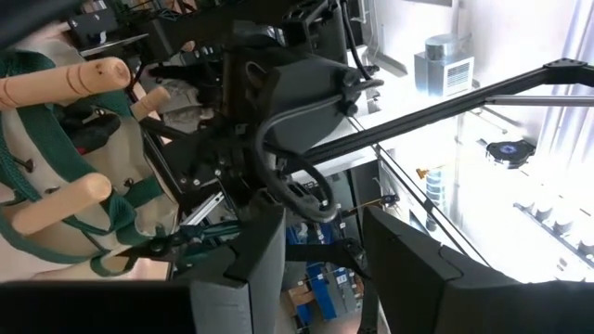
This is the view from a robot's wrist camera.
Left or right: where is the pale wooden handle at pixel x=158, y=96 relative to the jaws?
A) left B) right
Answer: A) left
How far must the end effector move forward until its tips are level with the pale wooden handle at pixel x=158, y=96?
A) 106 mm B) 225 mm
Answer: B) 225 mm
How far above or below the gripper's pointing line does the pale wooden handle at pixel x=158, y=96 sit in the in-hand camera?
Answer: 20 mm up
